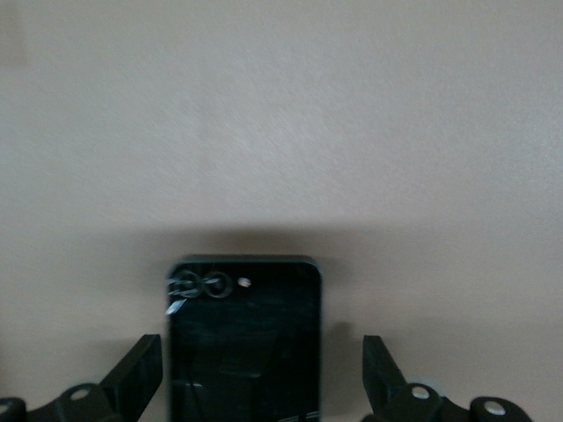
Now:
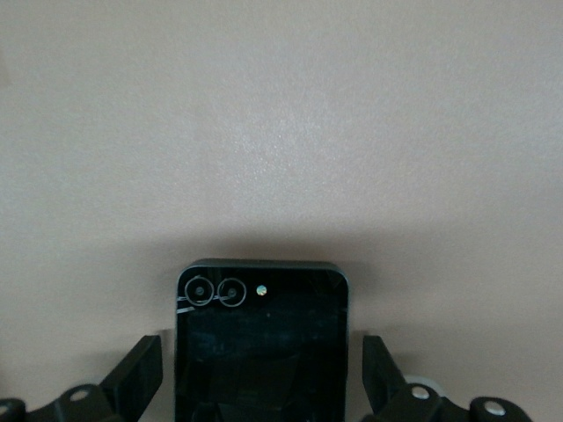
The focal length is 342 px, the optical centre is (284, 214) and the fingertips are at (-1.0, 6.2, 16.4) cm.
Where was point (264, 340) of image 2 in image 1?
[248, 326]
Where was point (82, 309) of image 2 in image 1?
[79, 291]
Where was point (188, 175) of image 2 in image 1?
[188, 169]
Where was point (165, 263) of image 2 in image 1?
[160, 250]
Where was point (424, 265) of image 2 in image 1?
[399, 264]
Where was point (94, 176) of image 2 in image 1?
[101, 160]
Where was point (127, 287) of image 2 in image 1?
[124, 272]
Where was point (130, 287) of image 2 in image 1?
[127, 272]
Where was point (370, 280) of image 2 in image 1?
[347, 274]
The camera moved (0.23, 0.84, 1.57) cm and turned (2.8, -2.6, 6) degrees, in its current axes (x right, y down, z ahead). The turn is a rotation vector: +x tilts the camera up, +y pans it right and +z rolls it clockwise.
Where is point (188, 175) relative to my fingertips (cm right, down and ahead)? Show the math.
Same point in image 1: (188, 169)
Lens distortion: small
Corrected for the turn = (188, 169) rotated by (-2.8, 2.6, -6) degrees = (202, 196)
Disparity in y = 196 - 175 = 21 px
Pixels from centre = 196 - 214 = -18 px
Depth = (focal length × move down - pixels from centre × move ahead) / disparity = (342 × 0.84 - (-18) × 1.57) / 21 = (287.28 - (-28.26)) / 21 = 315.54 / 21 = 15.0 cm
Right of the camera = (x - centre x) × depth / focal length = (188 - 284) × 15.0 / 342 = -4.2 cm
Down from the camera = (y - centre y) × depth / focal length = (175 - 214) × 15.0 / 342 = -1.7 cm
From the fingertips = (right, down, depth) - fingertips = (-4.2, -1.7, 15.0) - (-1.0, 6.2, 16.4) = (-3.2, -7.9, -1.4) cm
Between the fingers? no
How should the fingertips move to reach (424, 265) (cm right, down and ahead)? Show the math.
Same point in image 1: (399, 264)
Lens distortion: small
Corrected for the turn = (399, 264) rotated by (-2.8, 2.6, -6) degrees = (423, 269)
Disparity in y = 269 - 265 = 4 px, too small to triangulate
Depth by eye ≈ 15.6 cm
Right of the camera = (x - centre x) × depth / focal length = (424 - 284) × 15.6 / 342 = 6.4 cm
Down from the camera = (y - centre y) × depth / focal length = (265 - 214) × 15.6 / 342 = 2.3 cm
From the fingertips = (right, down, depth) - fingertips = (6.4, 2.3, 15.6) - (-1.0, 6.2, 16.4) = (7.4, -3.9, -0.8) cm
Between the fingers? no
